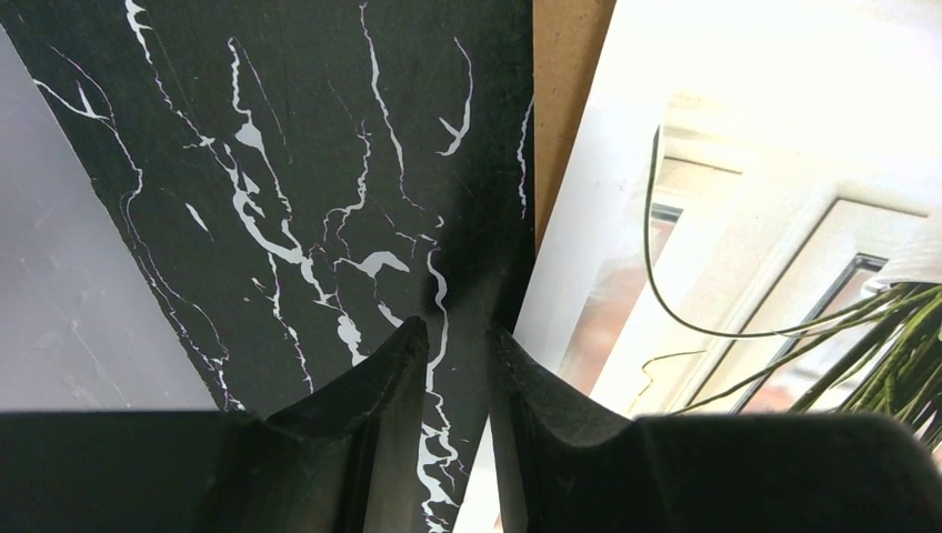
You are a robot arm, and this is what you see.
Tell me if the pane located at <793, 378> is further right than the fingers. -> yes
